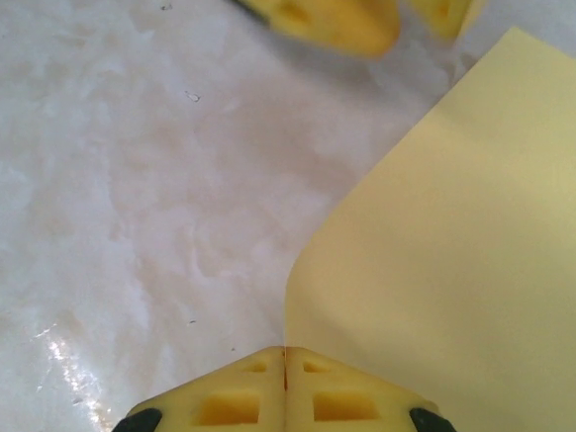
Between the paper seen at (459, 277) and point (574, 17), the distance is 14.4 centimeters.
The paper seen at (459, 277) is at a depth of 13.1 centimeters.
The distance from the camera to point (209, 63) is 17.3 centimeters.
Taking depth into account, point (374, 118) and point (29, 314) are 14.7 centimeters apart.
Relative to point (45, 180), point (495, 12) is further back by 3.3 centimeters.
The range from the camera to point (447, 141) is 15.4 centimeters.
